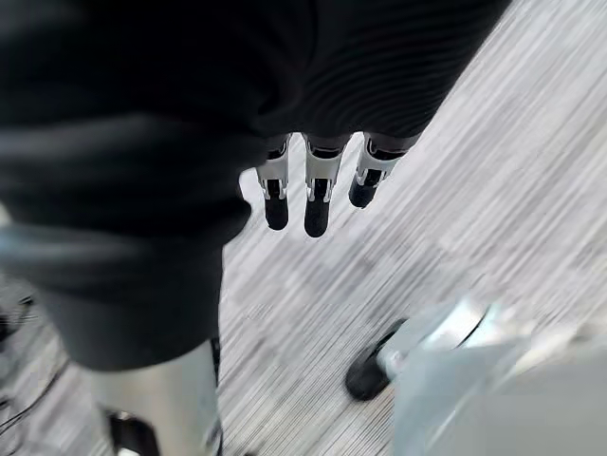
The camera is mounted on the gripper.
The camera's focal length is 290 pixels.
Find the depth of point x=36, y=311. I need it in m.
About 0.921 m
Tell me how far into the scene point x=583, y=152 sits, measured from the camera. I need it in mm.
About 473 mm
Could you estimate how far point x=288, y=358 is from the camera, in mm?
About 587 mm
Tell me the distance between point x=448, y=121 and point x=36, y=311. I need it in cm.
About 127.3 cm
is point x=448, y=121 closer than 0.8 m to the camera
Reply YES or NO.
YES
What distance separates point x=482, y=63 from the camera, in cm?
About 56.3 cm
